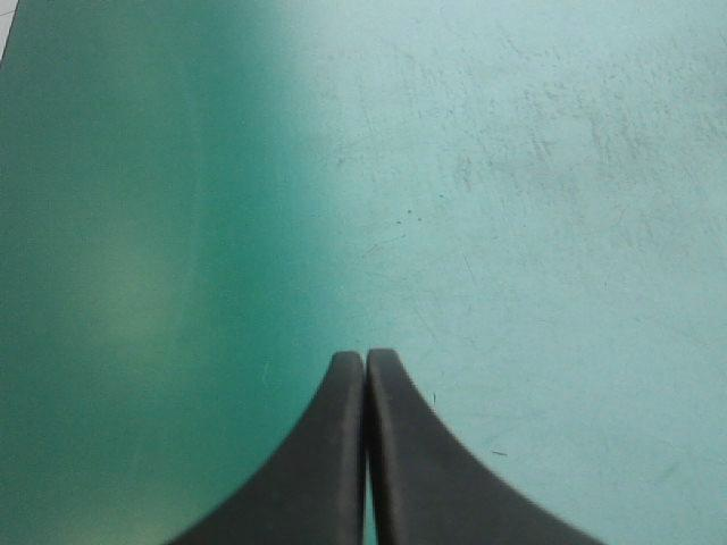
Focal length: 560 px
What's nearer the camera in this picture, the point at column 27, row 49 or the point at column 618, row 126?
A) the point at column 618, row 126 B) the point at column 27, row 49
A)
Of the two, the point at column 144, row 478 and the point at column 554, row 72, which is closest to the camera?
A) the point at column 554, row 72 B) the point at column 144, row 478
B)
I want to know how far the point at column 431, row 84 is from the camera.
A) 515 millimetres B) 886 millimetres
A)
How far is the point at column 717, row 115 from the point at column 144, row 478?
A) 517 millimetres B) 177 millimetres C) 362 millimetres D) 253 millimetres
A)
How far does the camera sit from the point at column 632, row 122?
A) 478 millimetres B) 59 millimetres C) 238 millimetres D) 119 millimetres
A)
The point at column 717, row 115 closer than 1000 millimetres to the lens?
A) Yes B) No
A)
